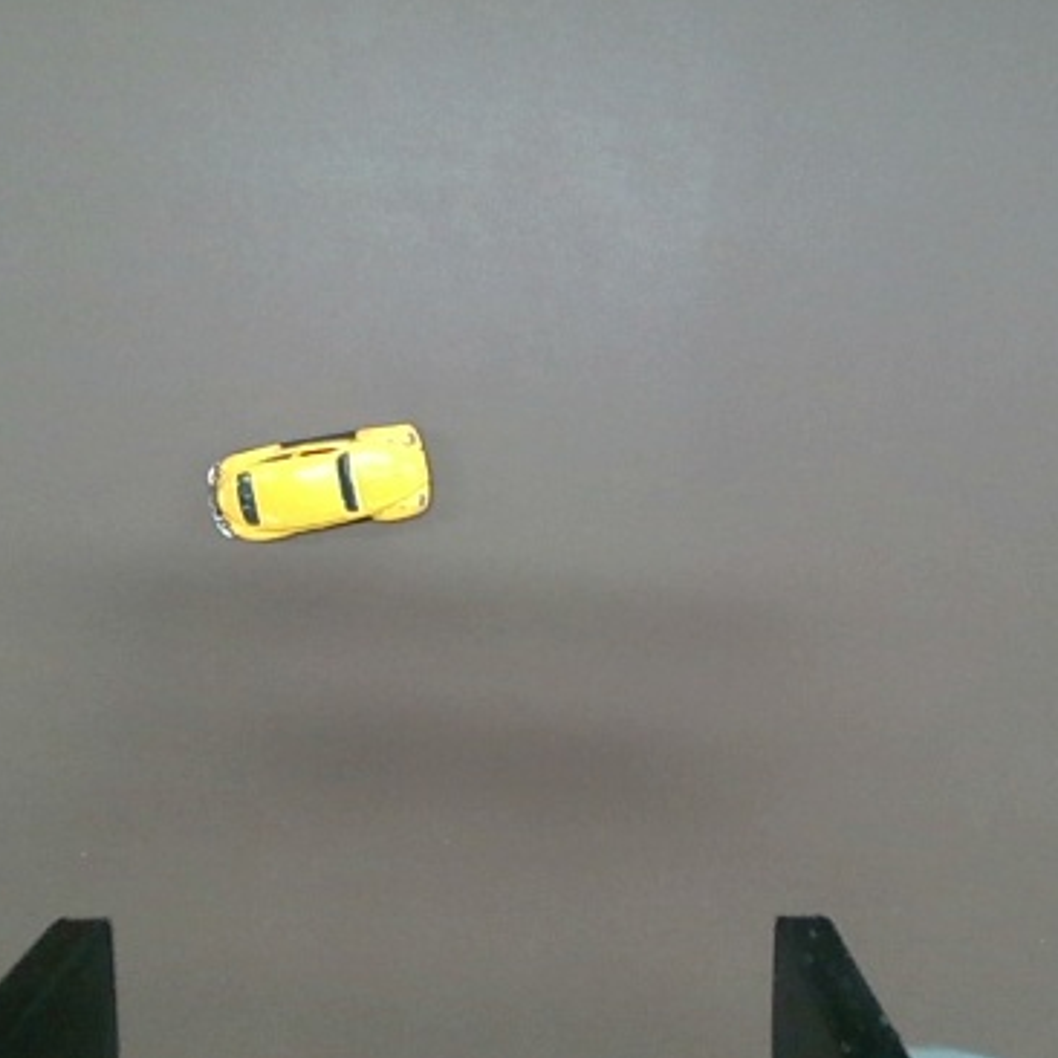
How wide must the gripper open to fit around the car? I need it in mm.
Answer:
42
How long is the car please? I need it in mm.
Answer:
107
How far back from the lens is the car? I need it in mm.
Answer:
538
